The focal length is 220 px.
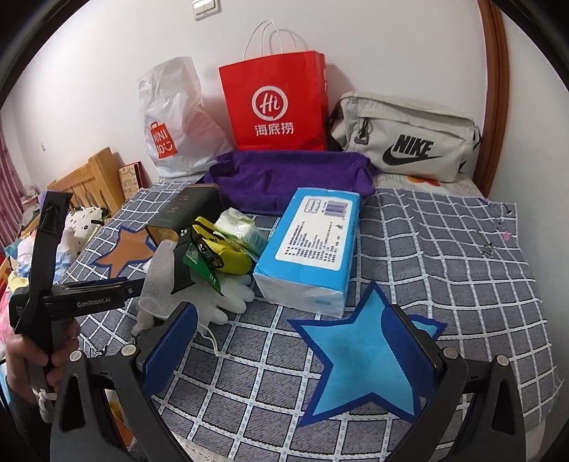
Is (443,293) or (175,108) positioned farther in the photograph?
(175,108)

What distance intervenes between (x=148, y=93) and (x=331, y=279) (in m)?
0.571

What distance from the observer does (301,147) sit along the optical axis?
482 mm

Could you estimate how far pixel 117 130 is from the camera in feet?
2.136

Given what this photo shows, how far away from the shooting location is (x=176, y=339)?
0.267 ft

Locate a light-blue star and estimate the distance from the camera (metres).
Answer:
[363,359], 0.178 metres

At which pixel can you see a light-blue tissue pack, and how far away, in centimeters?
[313,245], 22.1 centimeters

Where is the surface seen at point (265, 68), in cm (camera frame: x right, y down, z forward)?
(-5.1, -37.9, 36.4)

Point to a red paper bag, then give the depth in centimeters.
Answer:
(274, 103), 42.0 centimeters

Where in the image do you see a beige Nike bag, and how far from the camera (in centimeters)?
[405, 139], 37.9 centimeters

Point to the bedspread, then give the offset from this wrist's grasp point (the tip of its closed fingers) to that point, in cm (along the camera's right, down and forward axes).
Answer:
(445,256), offset (21.5, -1.7, 11.9)

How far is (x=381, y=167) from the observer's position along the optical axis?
43.7 centimetres

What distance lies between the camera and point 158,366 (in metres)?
0.064

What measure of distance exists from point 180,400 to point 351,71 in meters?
0.703

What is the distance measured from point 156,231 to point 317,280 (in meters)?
0.246

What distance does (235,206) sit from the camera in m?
0.367

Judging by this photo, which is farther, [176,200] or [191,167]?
[191,167]

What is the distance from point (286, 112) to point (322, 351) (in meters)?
0.464

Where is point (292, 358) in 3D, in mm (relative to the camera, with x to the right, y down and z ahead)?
(3, 111, 189)

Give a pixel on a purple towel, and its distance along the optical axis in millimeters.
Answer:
(288, 178), 449 millimeters

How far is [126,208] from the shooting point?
0.460 metres

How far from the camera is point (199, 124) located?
451 millimetres

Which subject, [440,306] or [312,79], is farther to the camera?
[312,79]
